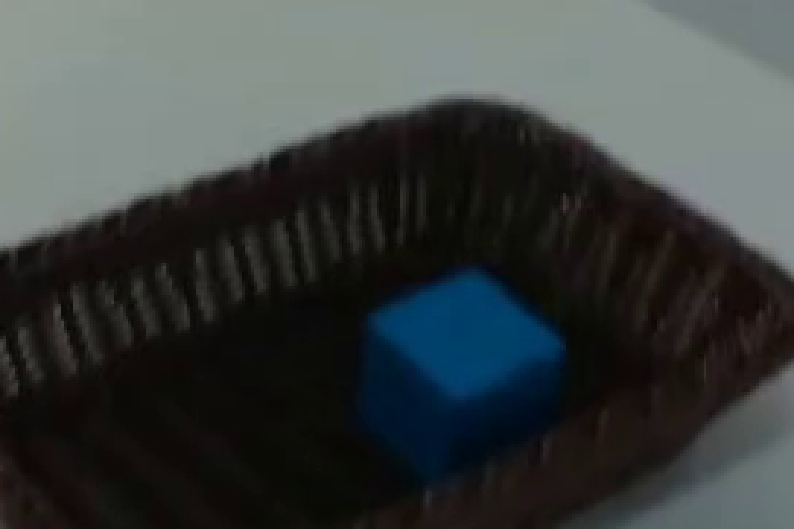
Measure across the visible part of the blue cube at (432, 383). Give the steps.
Actual size ≈ 7.3 cm
Edge pixels: (361, 419), (544, 327)
Size in the image = √((544 − 361)² + (419 − 327)²) = 205 px
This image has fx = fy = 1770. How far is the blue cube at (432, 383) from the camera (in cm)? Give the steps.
Depth = focal length × actual size / size in the image = 1770 × 7.3 / 205 = 63.0 cm
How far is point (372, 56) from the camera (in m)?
0.88
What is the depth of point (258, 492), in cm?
61.9
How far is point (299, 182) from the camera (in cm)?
68.4
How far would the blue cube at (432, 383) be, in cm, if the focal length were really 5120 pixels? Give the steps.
Depth = focal length × actual size / size in the image = 5120 × 7.3 / 205 = 182.3 cm
